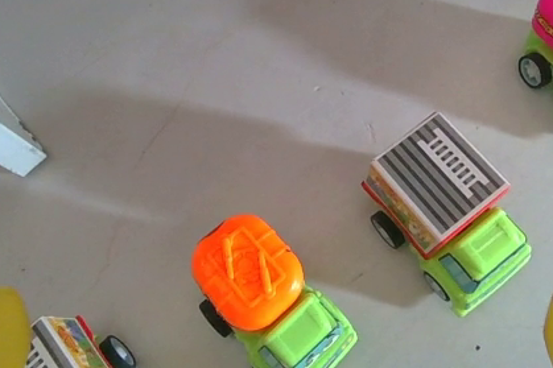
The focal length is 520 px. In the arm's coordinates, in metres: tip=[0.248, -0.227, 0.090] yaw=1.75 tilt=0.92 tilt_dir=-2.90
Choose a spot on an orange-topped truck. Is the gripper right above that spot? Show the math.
Orange-topped truck: pixel (294, 334)
Spot straight below the gripper: (300, 333)
Gap right in the image ≈ -0.001 m
Gap up in the image ≈ 0.000 m
Image right, in the arm's axes = (cos(yaw), sin(yaw)) = (cos(1.75), sin(1.75)) = (-0.178, 0.984)
Image up, in the arm's axes = (-sin(yaw), cos(yaw)) = (-0.984, -0.178)
Move = gap right * image right + gap up * image up = -0.001 * (-0.178, 0.984) + 0.000 * (-0.984, -0.178) = (0.000, -0.001) m
Target = tip + move = (0.248, -0.227) + (0.000, -0.001) = (0.248, -0.228) m
Length of the move = sqrt(0.000^2 + (-0.001)^2) = 0.001 m
Lined up (within 0.02 m)? 0.001 < 0.02, so yes
